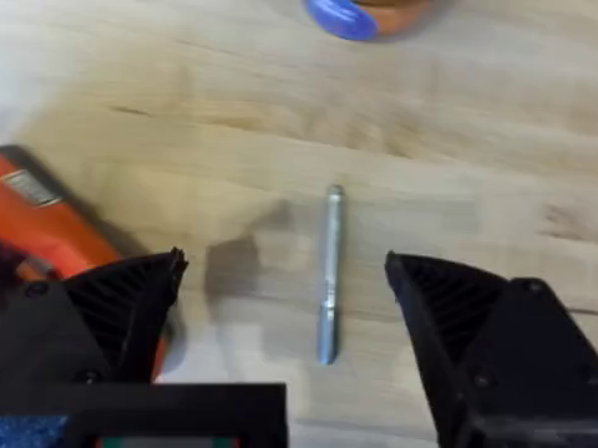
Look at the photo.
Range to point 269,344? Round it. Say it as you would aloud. Thirty-seven centimetres
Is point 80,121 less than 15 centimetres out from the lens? No
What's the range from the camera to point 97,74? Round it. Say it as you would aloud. Thirty-seven centimetres
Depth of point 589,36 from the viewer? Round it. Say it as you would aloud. Forty centimetres
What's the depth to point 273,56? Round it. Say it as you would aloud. Thirty-eight centimetres
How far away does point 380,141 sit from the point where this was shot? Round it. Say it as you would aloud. Thirty-eight centimetres
